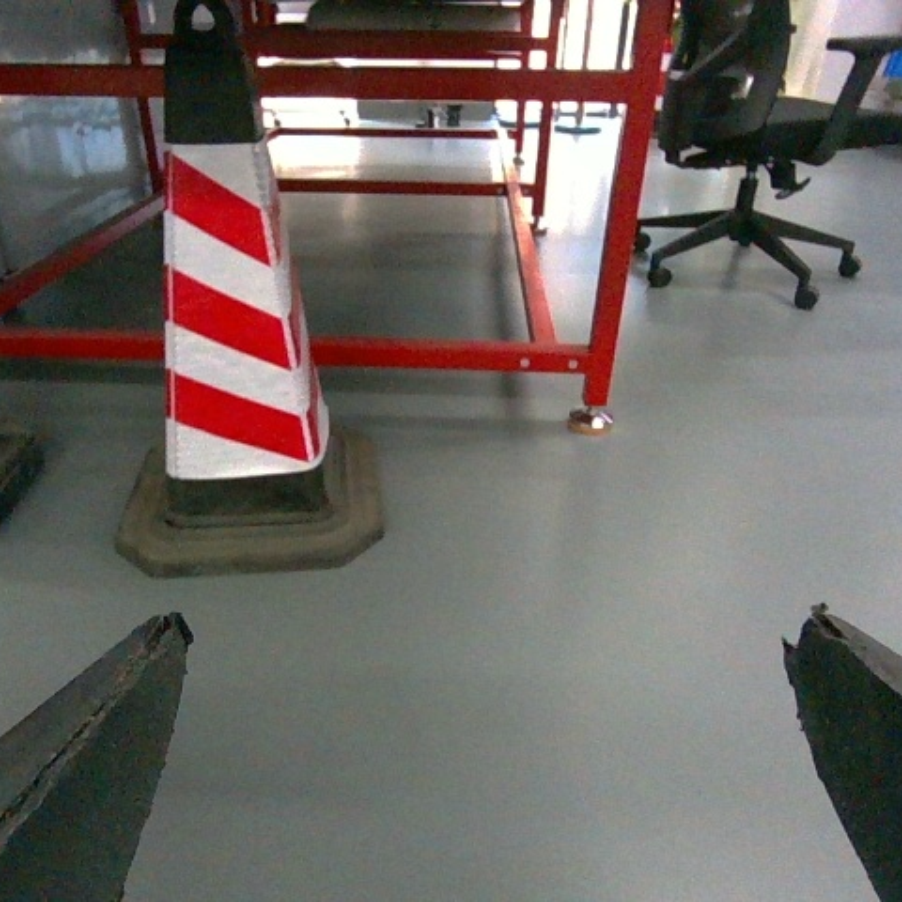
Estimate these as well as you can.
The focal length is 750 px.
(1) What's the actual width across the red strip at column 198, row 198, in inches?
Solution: 2.1 inches
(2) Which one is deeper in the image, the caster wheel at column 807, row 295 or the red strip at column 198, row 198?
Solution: the caster wheel
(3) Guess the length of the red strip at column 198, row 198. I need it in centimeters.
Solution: 12.6 centimeters
